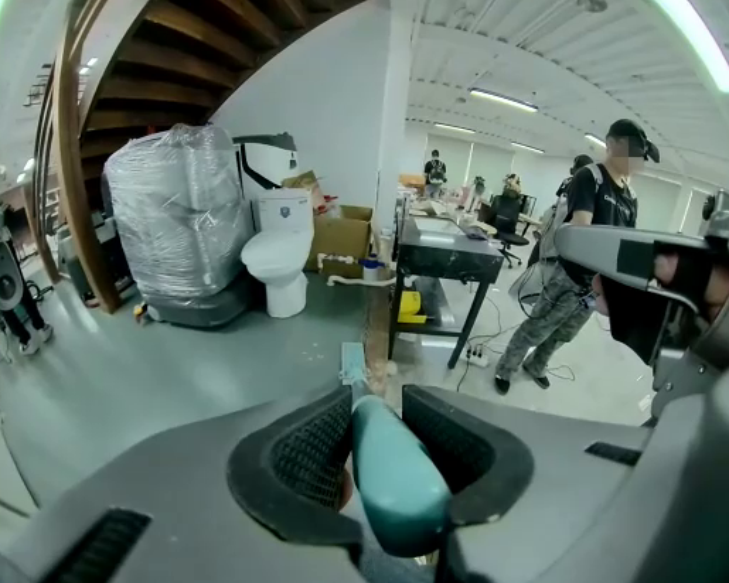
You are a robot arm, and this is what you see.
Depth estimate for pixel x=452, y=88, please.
313 cm
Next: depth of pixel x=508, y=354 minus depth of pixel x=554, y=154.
-326 cm
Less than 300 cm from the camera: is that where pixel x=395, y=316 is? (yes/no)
yes
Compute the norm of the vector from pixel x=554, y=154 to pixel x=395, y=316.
788 cm
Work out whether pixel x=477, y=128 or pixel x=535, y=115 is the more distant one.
pixel x=477, y=128
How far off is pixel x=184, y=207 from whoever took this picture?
85 cm
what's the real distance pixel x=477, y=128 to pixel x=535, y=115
222 cm
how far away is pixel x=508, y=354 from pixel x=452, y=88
499 cm
